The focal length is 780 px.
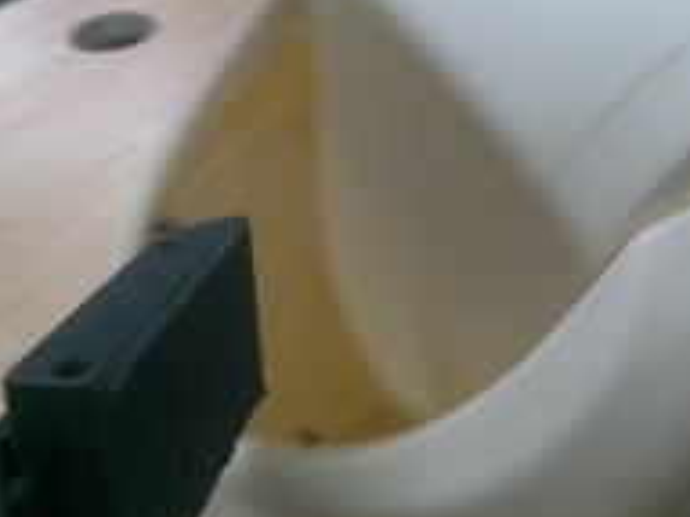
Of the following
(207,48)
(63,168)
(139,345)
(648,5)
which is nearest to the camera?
(139,345)

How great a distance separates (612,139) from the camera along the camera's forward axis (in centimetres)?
9.7

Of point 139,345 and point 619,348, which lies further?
point 619,348

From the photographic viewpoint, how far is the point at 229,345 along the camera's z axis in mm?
91

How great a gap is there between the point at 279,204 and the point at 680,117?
0.097 meters

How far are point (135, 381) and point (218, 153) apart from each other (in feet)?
0.318

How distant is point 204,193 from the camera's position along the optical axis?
0.523 ft

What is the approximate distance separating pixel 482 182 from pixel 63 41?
16.89 inches

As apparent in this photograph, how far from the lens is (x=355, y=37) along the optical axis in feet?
0.403

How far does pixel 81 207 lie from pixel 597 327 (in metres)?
0.311

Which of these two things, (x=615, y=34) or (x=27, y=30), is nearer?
(x=615, y=34)

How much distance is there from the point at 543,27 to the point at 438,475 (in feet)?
0.193

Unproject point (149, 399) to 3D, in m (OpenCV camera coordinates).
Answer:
(-0.017, 0.012, 0.074)

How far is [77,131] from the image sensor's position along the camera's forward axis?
415 millimetres

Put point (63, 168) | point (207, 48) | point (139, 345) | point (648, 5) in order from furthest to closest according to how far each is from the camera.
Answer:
point (207, 48) > point (63, 168) > point (648, 5) > point (139, 345)

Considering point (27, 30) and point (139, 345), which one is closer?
point (139, 345)

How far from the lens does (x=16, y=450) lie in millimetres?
70

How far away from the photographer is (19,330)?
32.3cm

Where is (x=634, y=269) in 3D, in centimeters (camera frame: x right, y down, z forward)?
(3.8, 0.2, 9.8)

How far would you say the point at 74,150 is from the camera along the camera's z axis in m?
0.404

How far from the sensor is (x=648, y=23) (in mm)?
94

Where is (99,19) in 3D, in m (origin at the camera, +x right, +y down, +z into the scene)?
(-0.148, -0.147, 0.499)
